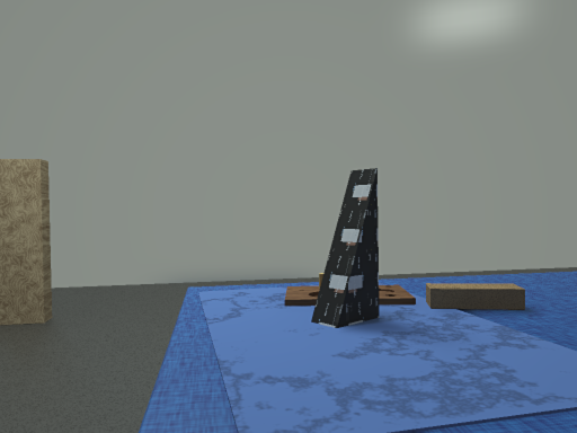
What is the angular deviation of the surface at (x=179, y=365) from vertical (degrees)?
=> 90°
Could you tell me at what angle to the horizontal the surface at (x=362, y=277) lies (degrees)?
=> 90°
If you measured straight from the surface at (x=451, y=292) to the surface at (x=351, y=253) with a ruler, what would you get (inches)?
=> 6 in
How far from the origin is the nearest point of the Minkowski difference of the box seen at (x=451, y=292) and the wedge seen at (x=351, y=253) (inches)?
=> 4 in
